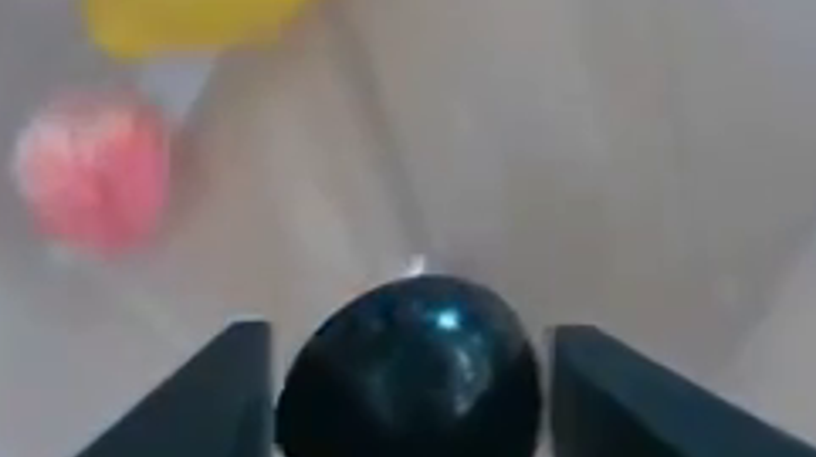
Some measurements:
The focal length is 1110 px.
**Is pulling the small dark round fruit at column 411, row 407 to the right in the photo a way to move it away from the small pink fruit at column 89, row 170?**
yes

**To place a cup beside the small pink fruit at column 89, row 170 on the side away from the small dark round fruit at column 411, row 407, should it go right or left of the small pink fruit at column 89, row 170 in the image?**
left

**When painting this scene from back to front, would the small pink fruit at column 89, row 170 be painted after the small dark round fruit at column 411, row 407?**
no

